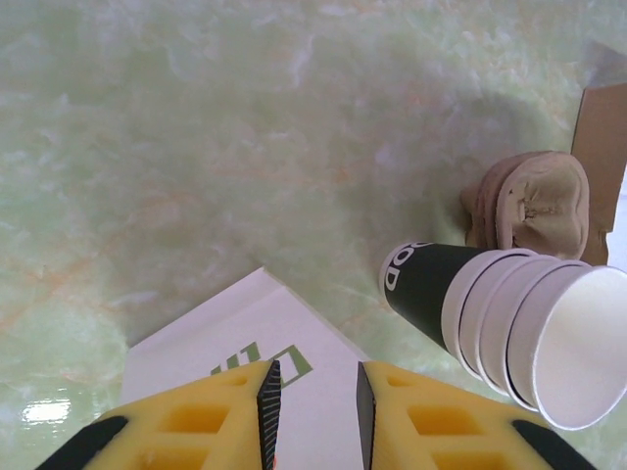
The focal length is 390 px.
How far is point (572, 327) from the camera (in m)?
0.230
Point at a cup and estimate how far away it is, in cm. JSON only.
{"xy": [566, 350], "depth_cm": 23.1}
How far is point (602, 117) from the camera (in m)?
0.377
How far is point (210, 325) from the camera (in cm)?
25.1
